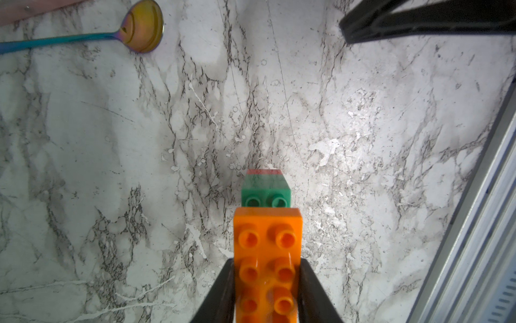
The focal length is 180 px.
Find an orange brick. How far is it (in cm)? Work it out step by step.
Location: (267, 228)
Edge pixels: (234, 265), (299, 265)
Size in pixels = 299 - 234 = 65 px
Physical size: about 2.7 cm
Depth = focal length * physical size / size in pixels = 180 * 2.7 / 65 = 7.5 cm
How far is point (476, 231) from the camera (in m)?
0.232
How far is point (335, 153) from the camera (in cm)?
20.2
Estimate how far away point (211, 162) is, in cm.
19.7
